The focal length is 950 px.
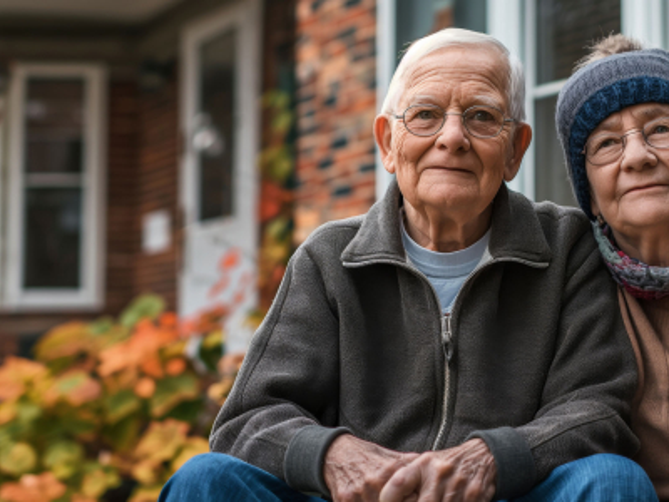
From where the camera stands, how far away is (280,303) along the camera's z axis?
212 cm

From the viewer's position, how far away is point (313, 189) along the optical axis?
14.5 feet

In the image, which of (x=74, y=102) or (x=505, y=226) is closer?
(x=505, y=226)

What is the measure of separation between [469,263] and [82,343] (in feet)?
8.68

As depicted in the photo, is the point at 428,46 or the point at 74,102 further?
the point at 74,102

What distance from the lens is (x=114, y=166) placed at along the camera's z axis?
28.5ft

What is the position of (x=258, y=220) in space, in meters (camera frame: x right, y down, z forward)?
(-0.53, -0.22, 6.72)

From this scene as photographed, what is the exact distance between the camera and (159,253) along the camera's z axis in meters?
8.16

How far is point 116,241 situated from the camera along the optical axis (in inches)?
341

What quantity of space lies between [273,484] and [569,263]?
802 millimetres

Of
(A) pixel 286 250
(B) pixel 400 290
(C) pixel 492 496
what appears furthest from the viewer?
(A) pixel 286 250

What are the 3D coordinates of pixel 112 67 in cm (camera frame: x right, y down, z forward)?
(-199, -165, 867)

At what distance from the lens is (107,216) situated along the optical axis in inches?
341

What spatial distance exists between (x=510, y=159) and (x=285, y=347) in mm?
663

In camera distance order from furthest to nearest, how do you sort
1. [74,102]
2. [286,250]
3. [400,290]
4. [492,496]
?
[74,102] > [286,250] > [400,290] > [492,496]

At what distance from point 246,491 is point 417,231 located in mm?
717

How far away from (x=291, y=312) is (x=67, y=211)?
7063mm

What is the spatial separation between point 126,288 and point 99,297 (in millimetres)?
242

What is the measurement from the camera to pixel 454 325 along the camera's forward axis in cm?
202

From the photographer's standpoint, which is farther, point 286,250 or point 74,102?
point 74,102

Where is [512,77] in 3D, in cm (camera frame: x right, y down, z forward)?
(40, -39, 211)

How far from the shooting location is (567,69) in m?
3.54

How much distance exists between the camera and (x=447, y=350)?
6.60 ft
